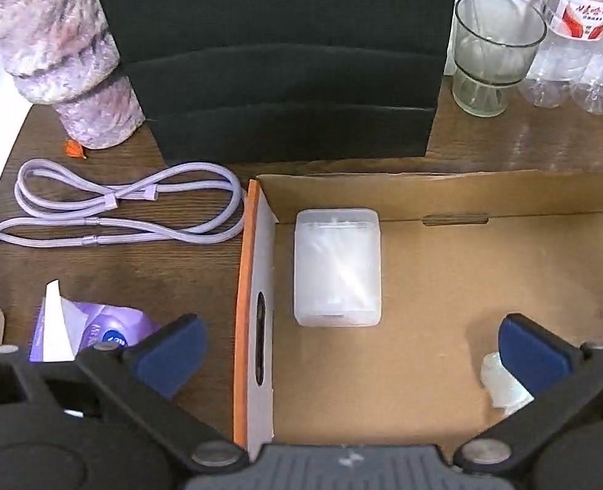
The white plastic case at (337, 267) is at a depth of 342 mm.
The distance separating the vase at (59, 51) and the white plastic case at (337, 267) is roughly 289 mm.
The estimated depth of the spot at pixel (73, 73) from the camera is 348 mm.
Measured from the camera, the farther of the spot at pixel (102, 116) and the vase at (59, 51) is the spot at pixel (102, 116).
